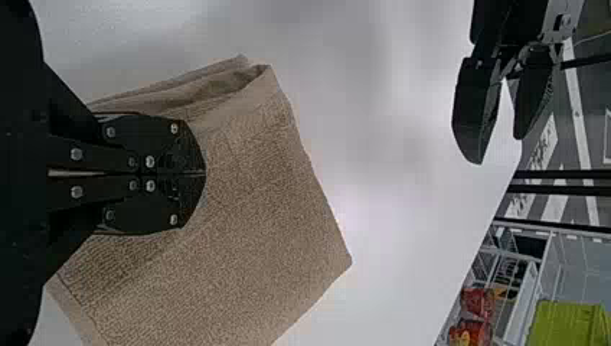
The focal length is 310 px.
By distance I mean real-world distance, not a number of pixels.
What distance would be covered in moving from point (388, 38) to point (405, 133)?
0.122 m

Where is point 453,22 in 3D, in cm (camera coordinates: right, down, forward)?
(22.8, -23.8, 49.5)

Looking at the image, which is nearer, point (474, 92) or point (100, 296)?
point (100, 296)

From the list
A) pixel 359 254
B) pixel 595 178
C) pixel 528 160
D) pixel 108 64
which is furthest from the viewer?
pixel 528 160

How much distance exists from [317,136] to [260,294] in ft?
0.519

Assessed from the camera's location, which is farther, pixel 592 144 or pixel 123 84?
pixel 592 144

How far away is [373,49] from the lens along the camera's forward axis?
1.222 feet

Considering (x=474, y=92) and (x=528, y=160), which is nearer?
(x=474, y=92)

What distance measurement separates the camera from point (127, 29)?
0.211 metres

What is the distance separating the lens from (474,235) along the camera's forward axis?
1.735 feet

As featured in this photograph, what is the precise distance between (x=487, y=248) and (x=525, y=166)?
1812 millimetres

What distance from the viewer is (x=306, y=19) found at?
1.012 ft

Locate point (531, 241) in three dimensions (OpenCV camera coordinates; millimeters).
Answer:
(1590, 503, 2233)

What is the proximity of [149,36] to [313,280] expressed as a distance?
0.741 feet

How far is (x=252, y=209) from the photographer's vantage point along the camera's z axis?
0.232 metres

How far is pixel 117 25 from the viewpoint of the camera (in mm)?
207

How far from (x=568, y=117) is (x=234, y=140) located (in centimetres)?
535.6

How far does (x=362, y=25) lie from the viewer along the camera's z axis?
360mm

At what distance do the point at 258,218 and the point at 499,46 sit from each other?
0.228 metres

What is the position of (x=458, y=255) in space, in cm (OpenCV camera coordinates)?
(23.6, 13.4, 49.4)

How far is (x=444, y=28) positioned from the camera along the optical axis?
0.477m

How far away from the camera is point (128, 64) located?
21.1 cm

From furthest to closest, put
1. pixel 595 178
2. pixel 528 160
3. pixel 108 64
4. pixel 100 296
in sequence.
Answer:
pixel 528 160, pixel 595 178, pixel 108 64, pixel 100 296
